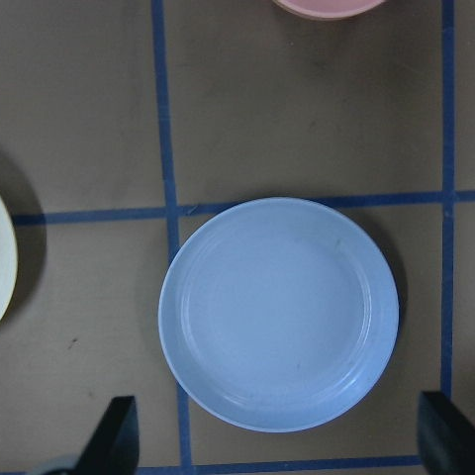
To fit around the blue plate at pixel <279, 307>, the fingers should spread 20.3 centimeters.
